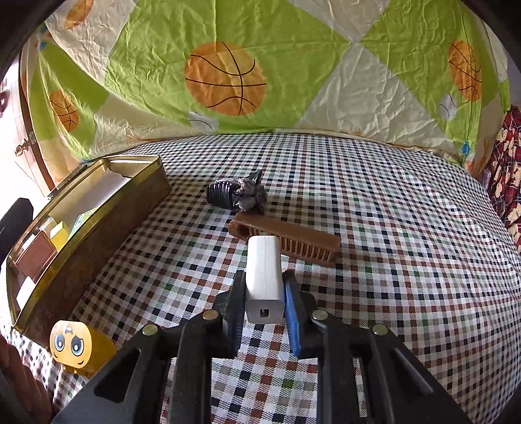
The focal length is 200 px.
The answer for where the white adapter is vertically in the image relative to the black clip is down.
the depth move for the black clip to reach the white adapter, relative to the camera, is closer
The black clip near <236, 192> reaches the brown brush near <303, 240> after moving, by the camera's directions, 5.3 cm to the right, 3.8 cm down and 1.2 cm back.
